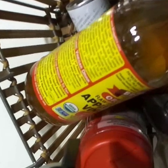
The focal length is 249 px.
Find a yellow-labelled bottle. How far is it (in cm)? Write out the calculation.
Position in the image: (86, 64)
Opposite edges: (101, 15), (154, 88)
Span in pixels = √((154 − 101)² + (88 − 15)²) = 90 px
Actual span ≈ 6.5 cm
Distance = focal length × actual span ÷ span in pixels = 249 × 6.5 ÷ 90 = 18.0 cm
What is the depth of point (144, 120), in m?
0.252
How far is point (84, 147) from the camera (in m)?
0.206
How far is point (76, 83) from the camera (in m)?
0.192
